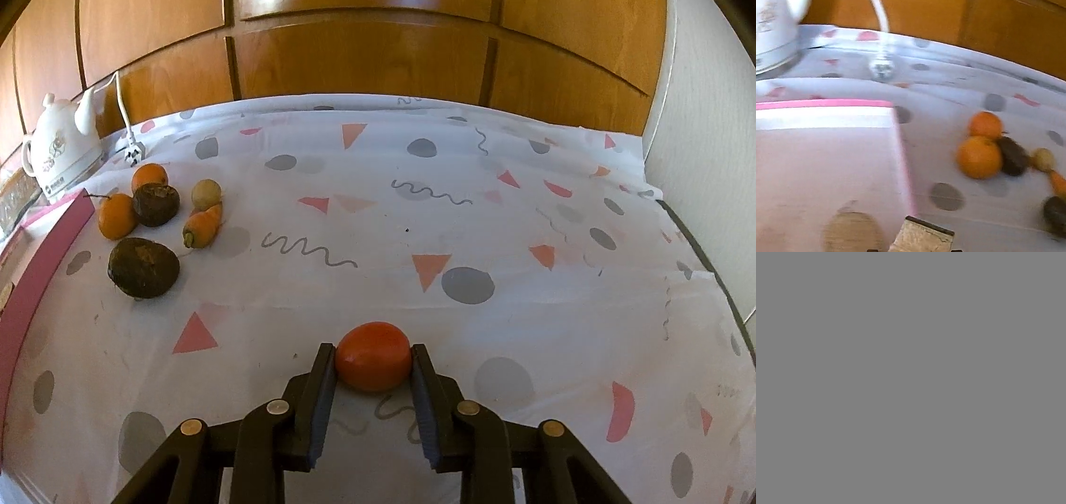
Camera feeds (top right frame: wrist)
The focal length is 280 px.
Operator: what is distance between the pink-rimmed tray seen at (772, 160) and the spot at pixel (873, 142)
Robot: About 96 millimetres
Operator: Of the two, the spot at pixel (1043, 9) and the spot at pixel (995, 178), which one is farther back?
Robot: The spot at pixel (1043, 9)
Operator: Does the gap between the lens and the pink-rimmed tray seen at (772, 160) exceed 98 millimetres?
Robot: Yes
